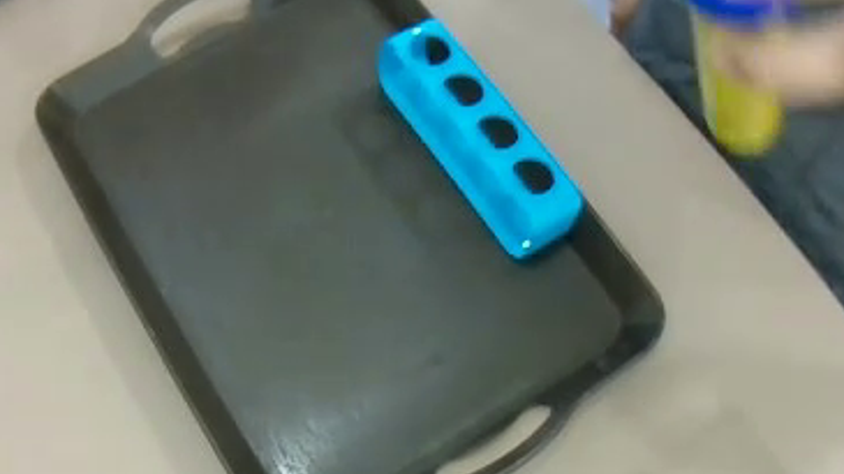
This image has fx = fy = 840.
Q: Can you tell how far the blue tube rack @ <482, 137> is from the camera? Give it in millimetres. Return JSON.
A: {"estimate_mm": 539}
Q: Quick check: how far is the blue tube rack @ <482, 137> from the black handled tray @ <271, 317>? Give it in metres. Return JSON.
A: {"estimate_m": 0.180}
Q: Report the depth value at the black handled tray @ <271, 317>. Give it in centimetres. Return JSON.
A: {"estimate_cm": 53.6}
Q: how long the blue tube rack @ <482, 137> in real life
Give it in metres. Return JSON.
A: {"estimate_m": 0.177}
